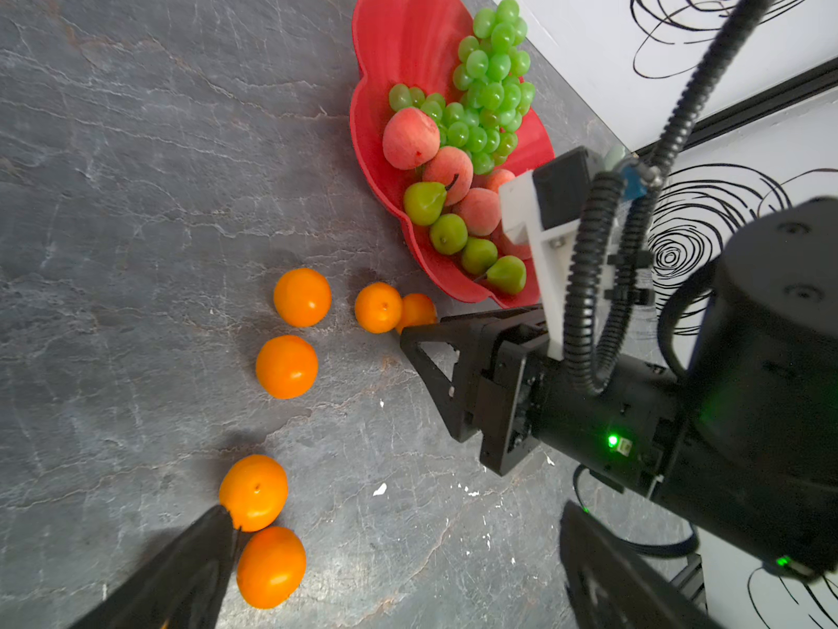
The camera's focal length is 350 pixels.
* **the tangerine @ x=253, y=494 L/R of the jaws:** left
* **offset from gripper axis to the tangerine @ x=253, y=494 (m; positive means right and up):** [-0.07, -0.06]
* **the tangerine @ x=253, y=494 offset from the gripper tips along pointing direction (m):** 0.05
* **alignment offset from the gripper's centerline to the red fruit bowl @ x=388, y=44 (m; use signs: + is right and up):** [-0.01, 0.14]
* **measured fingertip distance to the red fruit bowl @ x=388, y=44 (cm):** 31
